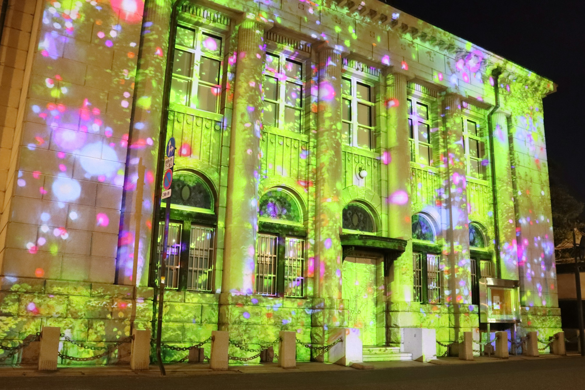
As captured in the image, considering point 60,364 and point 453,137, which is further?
point 453,137

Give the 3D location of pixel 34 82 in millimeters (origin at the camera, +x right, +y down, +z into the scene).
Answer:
(-6354, -2765, 13039)

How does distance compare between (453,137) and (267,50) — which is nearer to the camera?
(267,50)

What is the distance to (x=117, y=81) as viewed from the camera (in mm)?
14258

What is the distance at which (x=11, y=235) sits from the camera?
40.2 feet

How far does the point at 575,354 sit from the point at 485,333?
14.5 feet

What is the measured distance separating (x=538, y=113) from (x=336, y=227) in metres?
14.0

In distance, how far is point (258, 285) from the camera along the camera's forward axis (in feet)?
55.4

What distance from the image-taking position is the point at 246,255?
1572cm

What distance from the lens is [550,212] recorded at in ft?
81.1

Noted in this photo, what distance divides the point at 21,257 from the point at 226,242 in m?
5.64

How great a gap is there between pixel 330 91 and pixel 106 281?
32.5ft

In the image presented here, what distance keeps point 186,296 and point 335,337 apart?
4.58m

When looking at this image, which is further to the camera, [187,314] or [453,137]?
[453,137]

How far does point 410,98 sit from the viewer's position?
2191cm

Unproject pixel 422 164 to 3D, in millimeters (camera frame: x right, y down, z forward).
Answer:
(5285, -1255, 21531)

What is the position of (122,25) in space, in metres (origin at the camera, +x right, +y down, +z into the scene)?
(-4.70, -4.69, 14.64)

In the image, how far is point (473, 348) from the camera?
66.5 feet

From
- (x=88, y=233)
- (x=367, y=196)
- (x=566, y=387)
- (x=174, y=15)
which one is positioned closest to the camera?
(x=566, y=387)

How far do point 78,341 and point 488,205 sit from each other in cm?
1748

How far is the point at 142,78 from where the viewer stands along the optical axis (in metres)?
15.1

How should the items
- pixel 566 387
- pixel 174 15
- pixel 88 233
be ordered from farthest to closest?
pixel 174 15 → pixel 88 233 → pixel 566 387

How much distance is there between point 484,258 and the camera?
2258 centimetres
